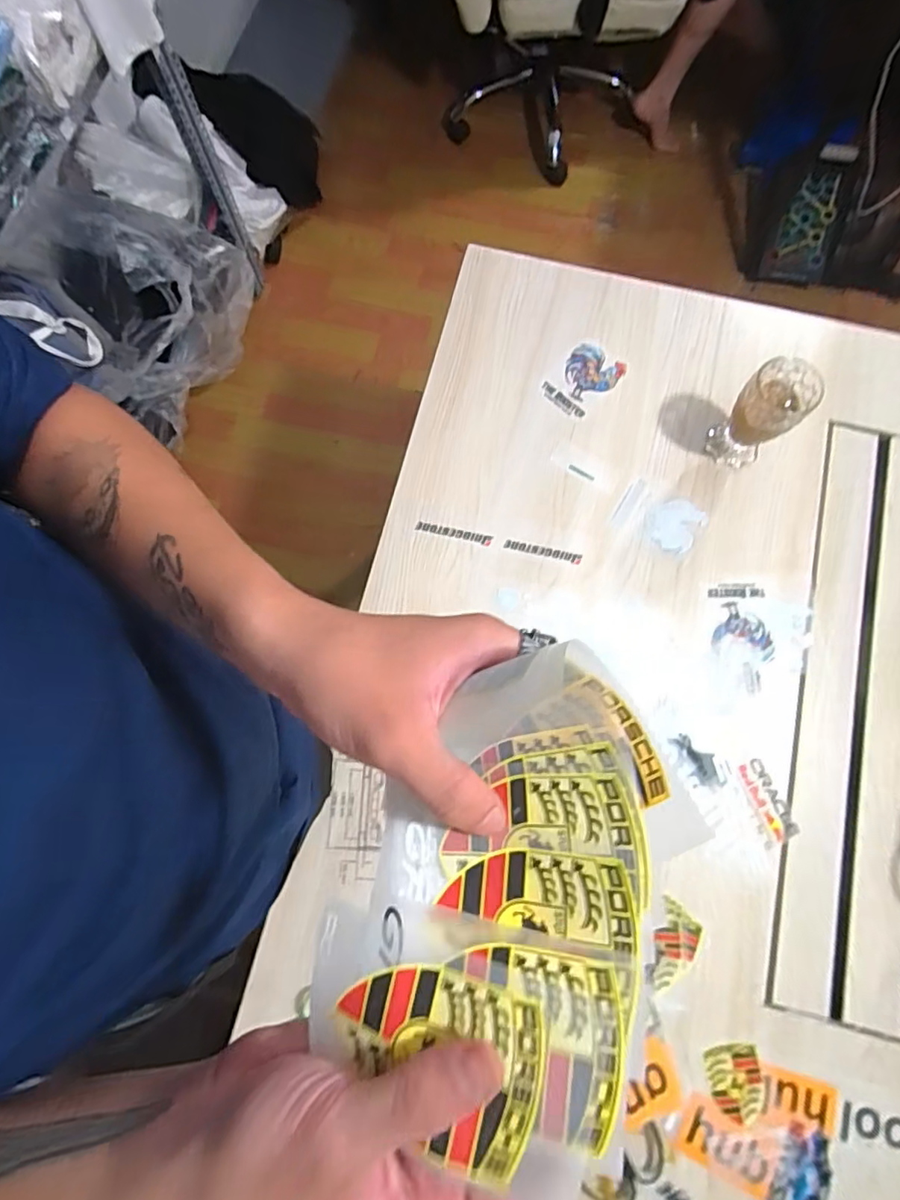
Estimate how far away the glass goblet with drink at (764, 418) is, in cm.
66.9
